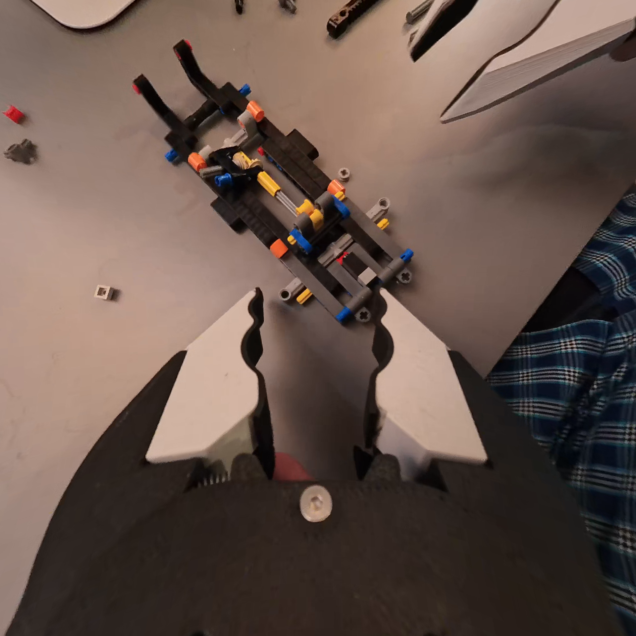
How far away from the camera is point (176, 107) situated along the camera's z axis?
0.184 metres

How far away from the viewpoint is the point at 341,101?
0.183 m

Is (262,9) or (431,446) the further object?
(262,9)

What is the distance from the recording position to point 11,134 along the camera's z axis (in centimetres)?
18.2

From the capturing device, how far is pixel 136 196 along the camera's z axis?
0.571ft

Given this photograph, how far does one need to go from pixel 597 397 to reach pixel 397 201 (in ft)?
0.515

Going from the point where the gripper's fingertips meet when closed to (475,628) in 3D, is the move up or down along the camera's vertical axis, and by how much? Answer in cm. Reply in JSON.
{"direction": "down", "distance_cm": 5.8}

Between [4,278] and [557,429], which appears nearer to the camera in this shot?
[557,429]

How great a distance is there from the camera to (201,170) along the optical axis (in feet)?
0.525

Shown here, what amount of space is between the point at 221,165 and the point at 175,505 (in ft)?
0.558

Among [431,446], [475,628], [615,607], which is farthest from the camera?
[615,607]

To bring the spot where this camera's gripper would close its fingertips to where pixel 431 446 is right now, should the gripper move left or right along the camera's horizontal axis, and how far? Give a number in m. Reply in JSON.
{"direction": "right", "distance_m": 0.026}

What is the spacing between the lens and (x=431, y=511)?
0.048m

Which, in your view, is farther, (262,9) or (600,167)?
(262,9)

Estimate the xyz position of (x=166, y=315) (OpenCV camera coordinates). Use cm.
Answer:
(-9.2, -0.2, 16.2)

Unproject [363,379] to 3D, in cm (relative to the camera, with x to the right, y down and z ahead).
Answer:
(2.6, 3.6, 15.5)

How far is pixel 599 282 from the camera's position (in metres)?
0.172

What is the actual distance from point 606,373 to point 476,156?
0.150 meters

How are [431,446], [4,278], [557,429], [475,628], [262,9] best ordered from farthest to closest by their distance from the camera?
[262,9]
[4,278]
[557,429]
[431,446]
[475,628]

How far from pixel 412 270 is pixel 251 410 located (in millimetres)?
132

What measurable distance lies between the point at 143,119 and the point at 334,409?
9.05 inches

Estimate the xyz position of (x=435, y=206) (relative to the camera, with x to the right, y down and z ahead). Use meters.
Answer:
(0.075, -0.072, 0.171)

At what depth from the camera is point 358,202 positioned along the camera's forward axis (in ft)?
0.564

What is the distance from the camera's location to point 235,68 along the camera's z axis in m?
0.188

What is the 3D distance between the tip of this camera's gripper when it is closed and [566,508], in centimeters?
12.3

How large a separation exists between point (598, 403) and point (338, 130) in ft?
0.729

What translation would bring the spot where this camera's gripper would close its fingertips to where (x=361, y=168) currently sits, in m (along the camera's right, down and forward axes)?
(0.028, -0.083, 0.024)
